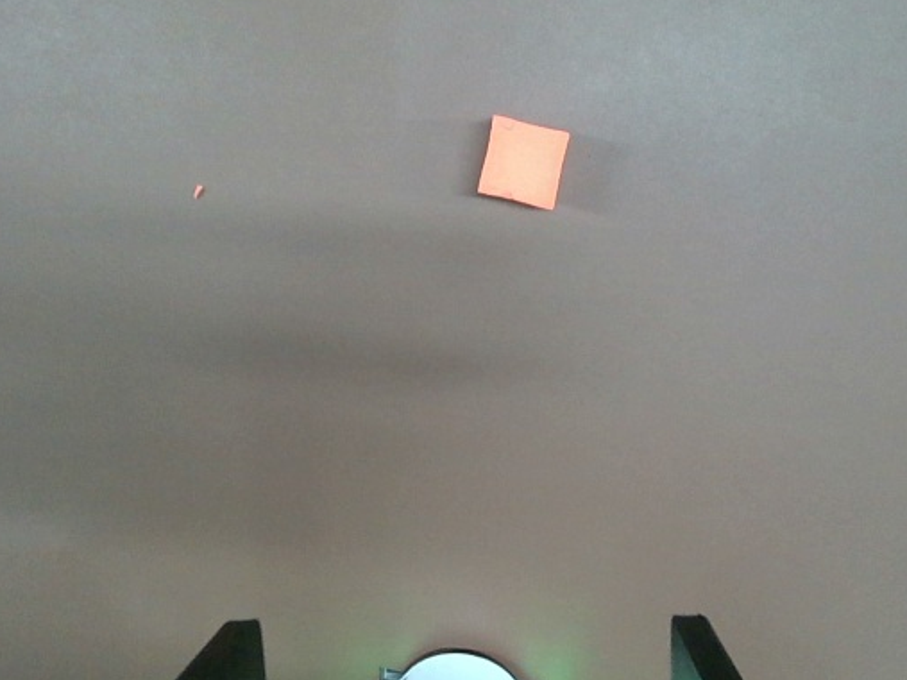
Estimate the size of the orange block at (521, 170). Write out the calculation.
True span ≈ 6.3 cm
Edges: (515, 200), (531, 123)
Span in the image = √((531 - 515)² + (200 - 123)²) = 79 px
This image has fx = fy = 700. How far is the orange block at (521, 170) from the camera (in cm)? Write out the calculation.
Distance = focal length × true span / span in the image = 700 × 6.3 / 79 = 55.8 cm
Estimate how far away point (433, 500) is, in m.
0.691
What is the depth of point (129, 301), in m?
0.643
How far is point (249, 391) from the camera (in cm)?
66.4
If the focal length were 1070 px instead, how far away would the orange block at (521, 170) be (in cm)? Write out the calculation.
Distance = focal length × true span / span in the image = 1070 × 6.3 / 79 = 85.3 cm
